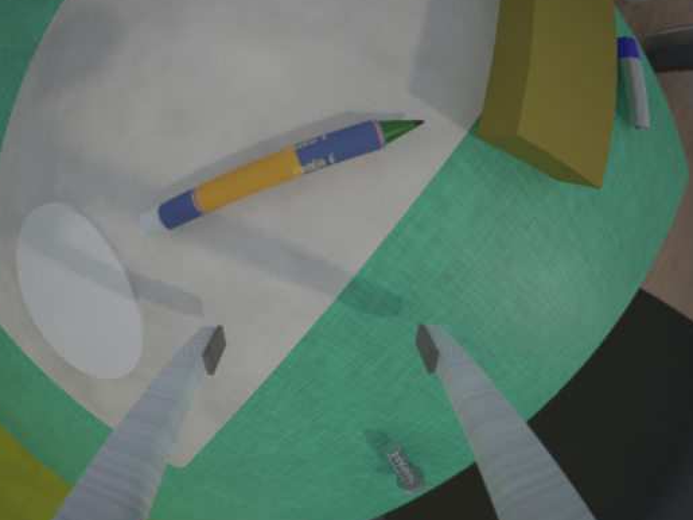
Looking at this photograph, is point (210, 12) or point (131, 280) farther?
point (131, 280)

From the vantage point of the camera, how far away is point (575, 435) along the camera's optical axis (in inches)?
11.49

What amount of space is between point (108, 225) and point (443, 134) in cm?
14.0

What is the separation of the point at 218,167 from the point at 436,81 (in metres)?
0.085

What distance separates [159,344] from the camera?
4.55 inches

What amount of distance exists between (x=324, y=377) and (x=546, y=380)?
14.1cm

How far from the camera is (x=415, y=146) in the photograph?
0.318 ft

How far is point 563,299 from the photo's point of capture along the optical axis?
0.414ft

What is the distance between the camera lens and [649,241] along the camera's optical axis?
0.122m

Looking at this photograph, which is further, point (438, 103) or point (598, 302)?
point (598, 302)

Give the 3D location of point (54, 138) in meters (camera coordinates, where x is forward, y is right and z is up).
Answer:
(0.078, -0.134, 0.058)

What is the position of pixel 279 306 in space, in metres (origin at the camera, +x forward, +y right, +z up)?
(0.113, -0.027, -0.018)

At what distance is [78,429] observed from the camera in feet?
0.466

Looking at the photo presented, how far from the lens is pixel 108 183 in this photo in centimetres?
9.0

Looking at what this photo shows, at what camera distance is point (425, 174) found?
0.330ft

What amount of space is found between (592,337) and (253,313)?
20.2 centimetres

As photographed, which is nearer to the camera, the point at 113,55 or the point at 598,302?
the point at 113,55
